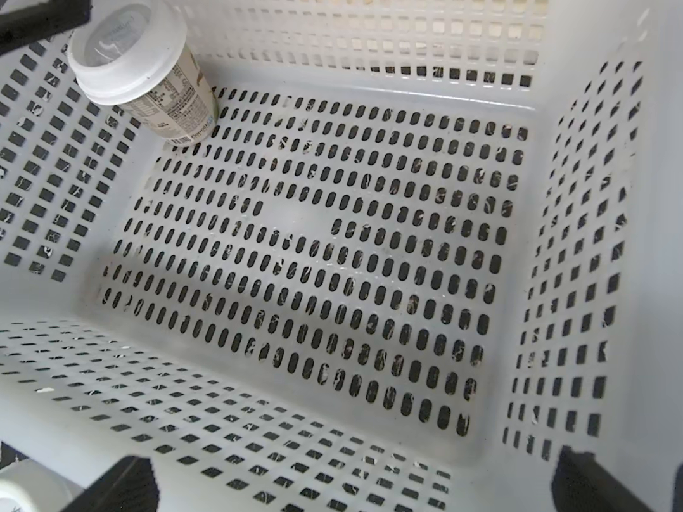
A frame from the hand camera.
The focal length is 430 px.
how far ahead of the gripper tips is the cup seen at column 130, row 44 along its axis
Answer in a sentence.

The remaining forward travel before the fingers are even with the cup seen at column 130, row 44 is 220 mm.

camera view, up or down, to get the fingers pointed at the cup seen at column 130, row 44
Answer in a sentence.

In the gripper's camera frame, the direction toward the cup seen at column 130, row 44 is up.

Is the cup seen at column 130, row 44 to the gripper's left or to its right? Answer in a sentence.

Compared with the jaws, the cup seen at column 130, row 44 is off to the left.

